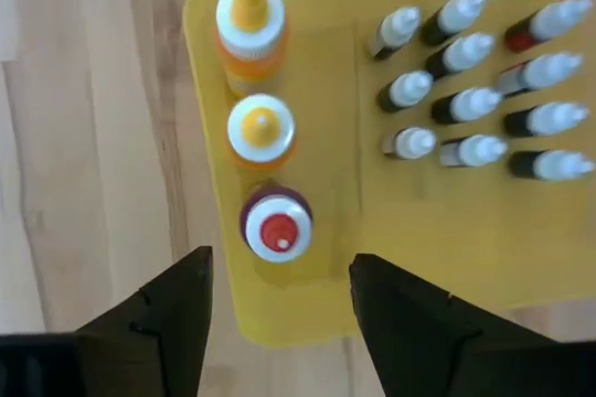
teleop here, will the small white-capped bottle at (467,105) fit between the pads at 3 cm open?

Yes

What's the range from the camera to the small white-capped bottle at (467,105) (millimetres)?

198 mm

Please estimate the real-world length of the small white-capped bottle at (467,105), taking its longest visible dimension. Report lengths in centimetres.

4.4 cm

